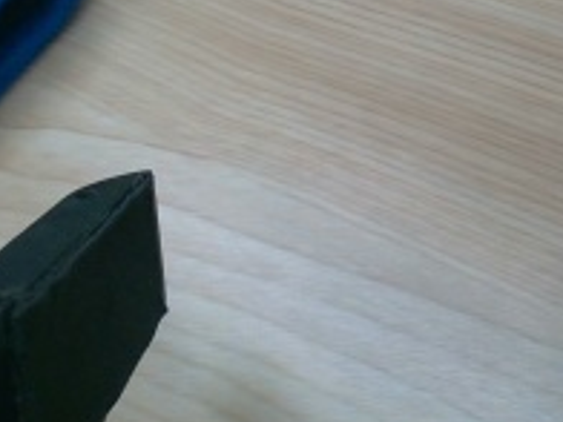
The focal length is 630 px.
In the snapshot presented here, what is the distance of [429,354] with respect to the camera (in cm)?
11.5

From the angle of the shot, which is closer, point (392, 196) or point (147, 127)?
point (392, 196)

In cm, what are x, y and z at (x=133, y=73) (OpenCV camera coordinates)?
(-3.8, -3.6, 16.8)

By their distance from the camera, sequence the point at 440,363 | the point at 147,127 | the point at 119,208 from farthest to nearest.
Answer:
the point at 147,127
the point at 440,363
the point at 119,208

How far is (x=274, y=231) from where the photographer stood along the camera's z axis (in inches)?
5.34

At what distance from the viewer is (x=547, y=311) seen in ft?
0.372

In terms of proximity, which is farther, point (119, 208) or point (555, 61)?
point (555, 61)

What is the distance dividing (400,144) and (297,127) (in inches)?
0.99

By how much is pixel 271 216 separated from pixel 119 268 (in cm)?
5.8

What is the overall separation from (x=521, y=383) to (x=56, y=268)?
8.0 cm

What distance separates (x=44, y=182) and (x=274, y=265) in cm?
6.3

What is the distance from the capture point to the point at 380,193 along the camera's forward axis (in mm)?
133

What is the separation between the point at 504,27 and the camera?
0.146 meters

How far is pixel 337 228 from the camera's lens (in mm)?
132

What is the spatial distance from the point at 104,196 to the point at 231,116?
0.070 metres

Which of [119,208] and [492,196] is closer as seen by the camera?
[119,208]

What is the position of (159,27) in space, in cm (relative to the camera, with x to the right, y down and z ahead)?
(-3.3, -5.1, 17.4)

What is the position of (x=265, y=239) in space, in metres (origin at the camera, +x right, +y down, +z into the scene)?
(-0.003, 0.006, 0.135)

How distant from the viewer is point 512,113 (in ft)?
0.441

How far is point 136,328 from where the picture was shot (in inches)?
3.48

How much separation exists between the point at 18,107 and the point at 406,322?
11.6 centimetres

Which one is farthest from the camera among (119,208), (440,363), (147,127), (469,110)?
(147,127)

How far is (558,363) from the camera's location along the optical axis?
0.109 metres
